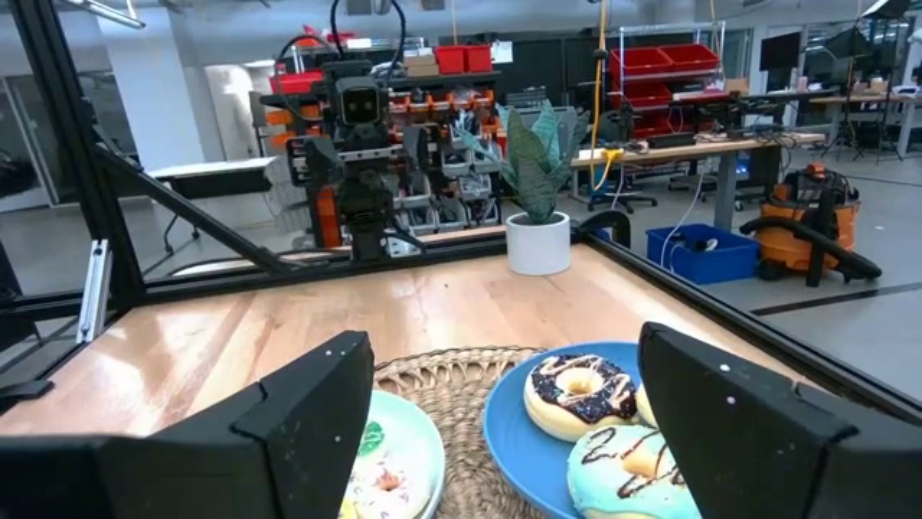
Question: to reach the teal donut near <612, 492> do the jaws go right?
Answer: Yes

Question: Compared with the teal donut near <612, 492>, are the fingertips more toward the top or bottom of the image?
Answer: Top

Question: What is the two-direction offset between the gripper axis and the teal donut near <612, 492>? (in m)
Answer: right 0.068 / down 0.143

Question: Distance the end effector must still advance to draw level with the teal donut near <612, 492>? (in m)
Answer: 0.090

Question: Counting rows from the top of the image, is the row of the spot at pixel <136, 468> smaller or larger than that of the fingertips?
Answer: Larger

